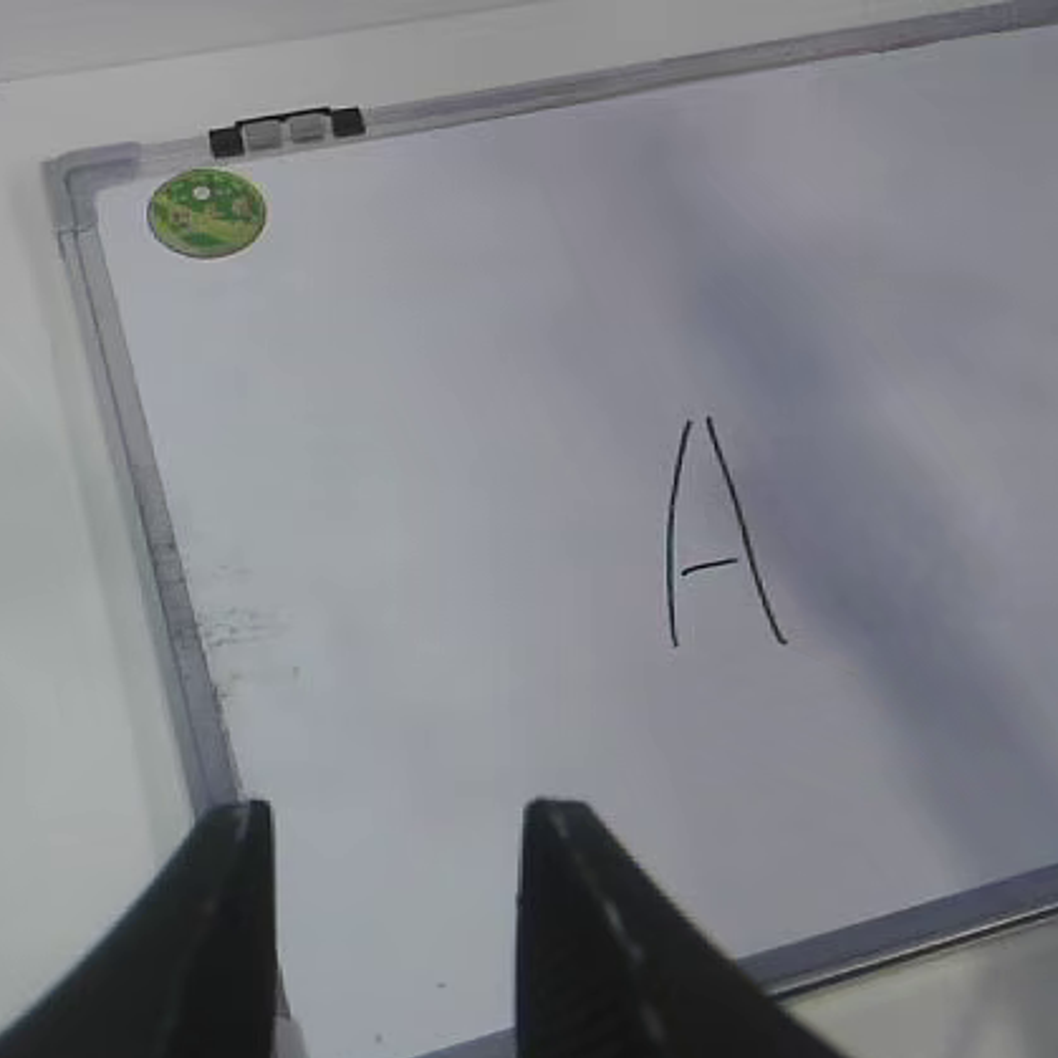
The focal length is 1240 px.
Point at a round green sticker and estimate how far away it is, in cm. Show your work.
Location: (208, 213)
Endpoints: (150, 213), (266, 213)
Size in the image = 266 - 150 = 116 px
Actual size ≈ 5.4 cm
Distance from the camera = focal length · actual size / size in the image = 1240 · 5.4 / 116 = 57.7 cm
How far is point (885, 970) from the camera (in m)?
0.440
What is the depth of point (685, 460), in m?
0.533
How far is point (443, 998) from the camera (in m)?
0.426
